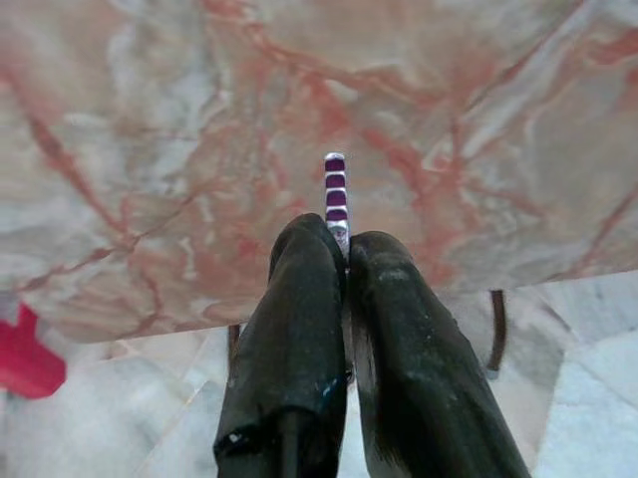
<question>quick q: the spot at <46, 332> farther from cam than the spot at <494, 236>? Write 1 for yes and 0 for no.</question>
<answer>1</answer>
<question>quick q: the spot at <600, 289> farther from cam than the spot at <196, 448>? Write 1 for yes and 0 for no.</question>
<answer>1</answer>
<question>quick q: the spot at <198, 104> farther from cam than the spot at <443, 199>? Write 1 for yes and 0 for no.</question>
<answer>0</answer>
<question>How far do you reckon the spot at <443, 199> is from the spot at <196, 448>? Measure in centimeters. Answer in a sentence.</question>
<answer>Measured point to point, the spot at <443, 199> and the spot at <196, 448> are 60.2 cm apart.</answer>
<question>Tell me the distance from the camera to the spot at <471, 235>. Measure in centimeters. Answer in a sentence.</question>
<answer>The spot at <471, 235> lies at roughly 47.2 cm from the camera.</answer>
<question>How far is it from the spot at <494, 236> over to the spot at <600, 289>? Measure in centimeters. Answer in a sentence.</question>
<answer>Measured point to point, the spot at <494, 236> and the spot at <600, 289> are 57.5 cm apart.</answer>
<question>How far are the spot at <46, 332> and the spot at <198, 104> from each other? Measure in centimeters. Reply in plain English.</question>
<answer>Straight-line distance, the spot at <46, 332> to the spot at <198, 104>: 73.5 cm.</answer>
